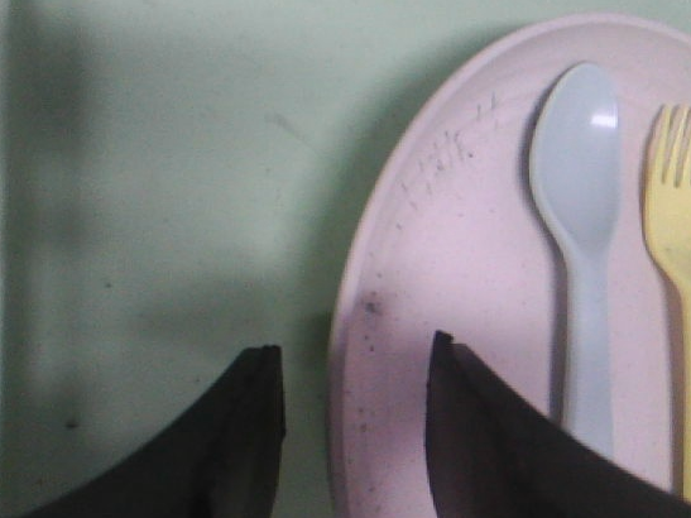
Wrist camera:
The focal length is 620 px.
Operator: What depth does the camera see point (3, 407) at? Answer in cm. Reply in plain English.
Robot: Relative to the camera, point (3, 407) sits at a depth of 11.5 cm.
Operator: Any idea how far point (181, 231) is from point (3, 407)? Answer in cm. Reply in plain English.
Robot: The distance from point (181, 231) to point (3, 407) is 4.7 cm.
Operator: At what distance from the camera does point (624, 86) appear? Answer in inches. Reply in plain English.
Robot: Seen from the camera, point (624, 86) lies at a depth of 7.3 in.
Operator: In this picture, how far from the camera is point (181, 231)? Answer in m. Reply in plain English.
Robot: Seen from the camera, point (181, 231) lies at a depth of 0.135 m.
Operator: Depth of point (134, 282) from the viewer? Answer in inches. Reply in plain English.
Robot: The depth of point (134, 282) is 5.1 in.
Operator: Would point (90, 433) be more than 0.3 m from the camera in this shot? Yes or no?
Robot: No.
